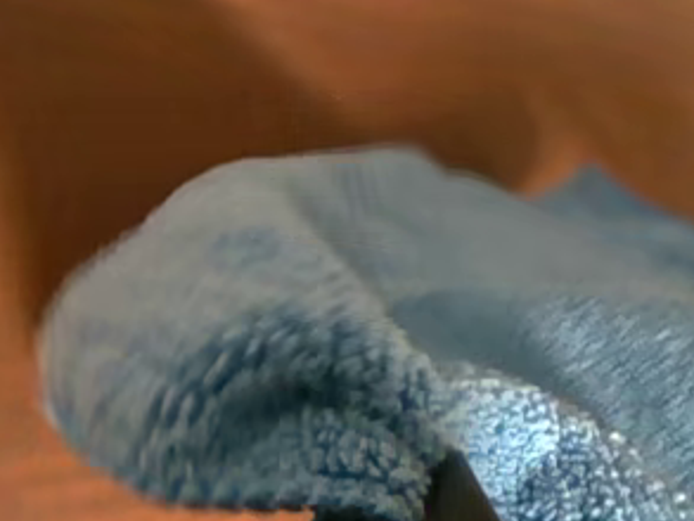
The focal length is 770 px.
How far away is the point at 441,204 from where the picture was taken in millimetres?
347

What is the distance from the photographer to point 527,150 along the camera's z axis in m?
0.416

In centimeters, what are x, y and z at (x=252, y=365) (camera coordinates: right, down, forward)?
(-0.9, 1.1, 8.0)

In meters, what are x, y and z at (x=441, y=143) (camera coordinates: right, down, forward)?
(0.048, -0.059, 0.381)

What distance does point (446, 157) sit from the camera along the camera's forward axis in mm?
382

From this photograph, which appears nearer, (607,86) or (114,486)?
(114,486)

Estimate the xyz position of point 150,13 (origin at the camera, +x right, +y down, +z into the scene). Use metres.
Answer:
(-0.077, -0.097, 0.302)

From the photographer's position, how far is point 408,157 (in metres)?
0.362

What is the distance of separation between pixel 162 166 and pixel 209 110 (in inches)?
1.26

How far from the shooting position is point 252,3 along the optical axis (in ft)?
1.076

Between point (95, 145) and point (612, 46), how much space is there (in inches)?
13.16

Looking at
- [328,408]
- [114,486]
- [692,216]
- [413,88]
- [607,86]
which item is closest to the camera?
[328,408]

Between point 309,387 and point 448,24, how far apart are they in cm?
34.3

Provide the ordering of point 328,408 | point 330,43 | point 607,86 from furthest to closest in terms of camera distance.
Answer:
point 607,86 > point 330,43 > point 328,408

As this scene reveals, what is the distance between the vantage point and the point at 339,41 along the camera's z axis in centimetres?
35.2

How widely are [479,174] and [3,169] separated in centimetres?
22.5

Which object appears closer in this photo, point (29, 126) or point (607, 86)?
point (29, 126)

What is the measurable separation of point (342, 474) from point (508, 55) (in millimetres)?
373

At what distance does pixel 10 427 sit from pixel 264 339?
21.3cm

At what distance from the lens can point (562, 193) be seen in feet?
1.382

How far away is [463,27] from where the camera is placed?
399mm

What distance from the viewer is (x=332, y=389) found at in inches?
3.32
